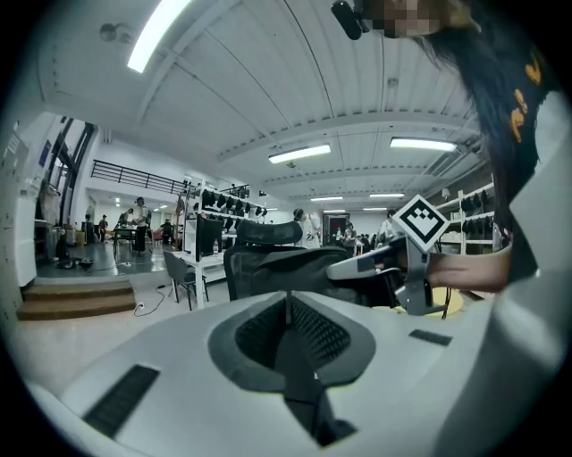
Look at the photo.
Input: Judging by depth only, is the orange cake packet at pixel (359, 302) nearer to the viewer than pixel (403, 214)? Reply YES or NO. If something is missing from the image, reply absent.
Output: absent
Input: Which sits closer to the camera, the chair at pixel (259, 234) or pixel (189, 273), in this frame? If something is missing from the image, reply absent.
Output: The chair at pixel (259, 234)
